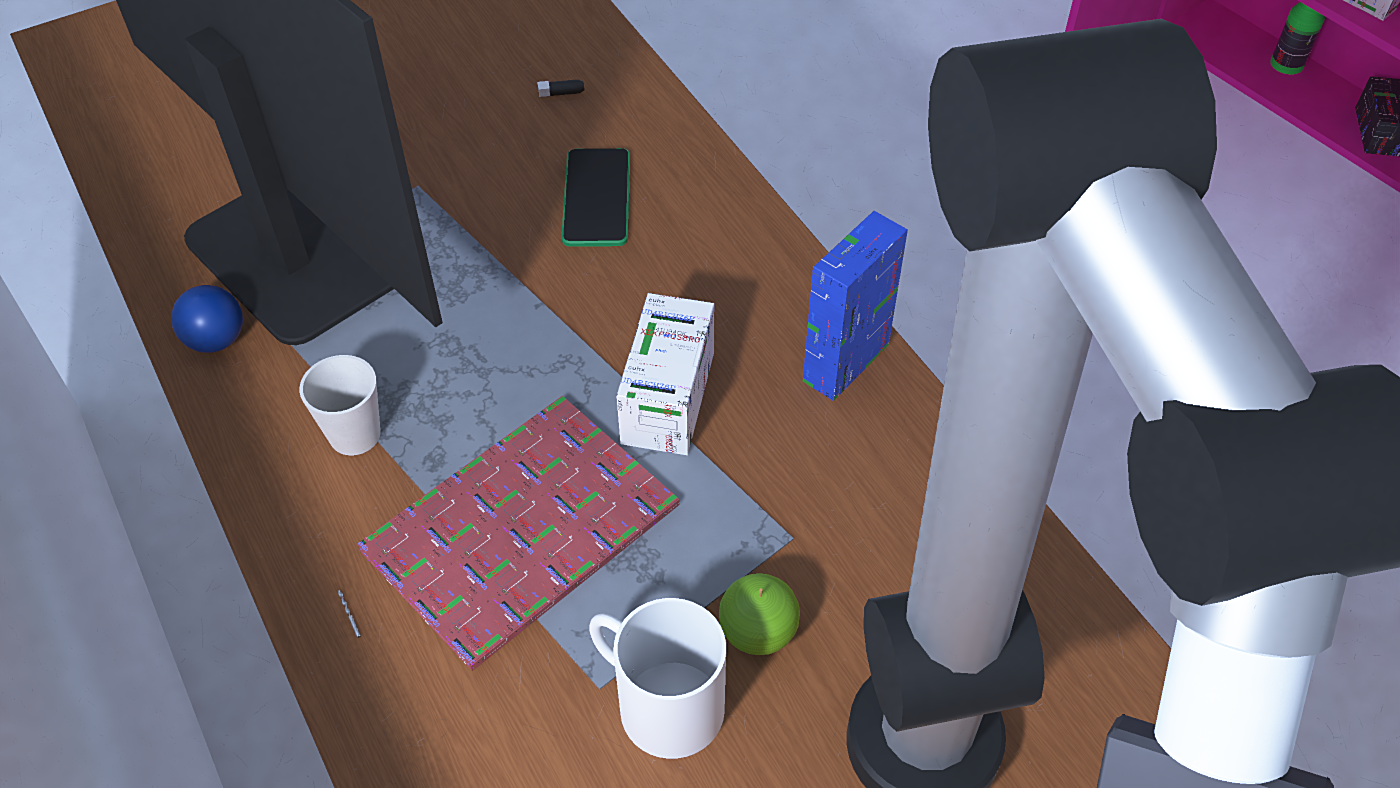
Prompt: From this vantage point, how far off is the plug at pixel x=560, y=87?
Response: 1.61 metres

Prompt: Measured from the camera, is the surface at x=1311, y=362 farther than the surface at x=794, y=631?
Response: Yes

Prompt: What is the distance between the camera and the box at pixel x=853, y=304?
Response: 1.25 metres

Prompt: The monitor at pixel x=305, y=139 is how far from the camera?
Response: 1.23 metres

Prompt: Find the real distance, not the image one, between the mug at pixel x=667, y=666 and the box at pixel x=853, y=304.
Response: 0.36 metres

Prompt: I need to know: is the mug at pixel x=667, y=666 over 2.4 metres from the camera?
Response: No

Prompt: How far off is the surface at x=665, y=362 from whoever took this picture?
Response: 1.28 metres

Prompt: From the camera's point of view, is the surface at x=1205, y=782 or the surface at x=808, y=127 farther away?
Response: The surface at x=808, y=127

